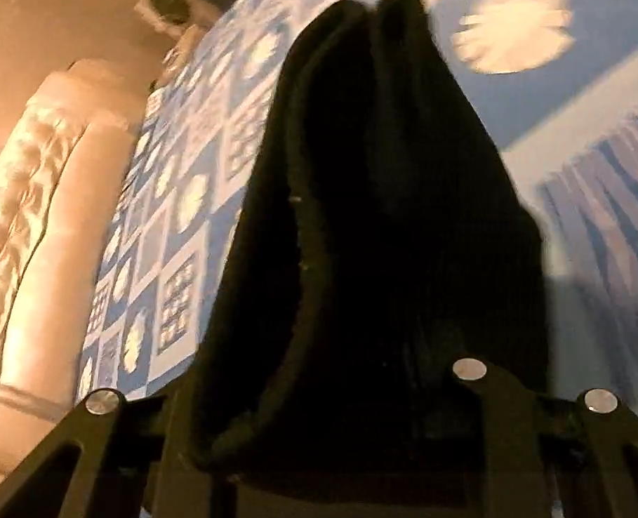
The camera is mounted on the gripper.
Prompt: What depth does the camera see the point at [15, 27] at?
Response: Approx. 1.81m

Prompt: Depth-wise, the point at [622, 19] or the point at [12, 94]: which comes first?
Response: The point at [622, 19]

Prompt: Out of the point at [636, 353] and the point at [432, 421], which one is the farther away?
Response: The point at [636, 353]

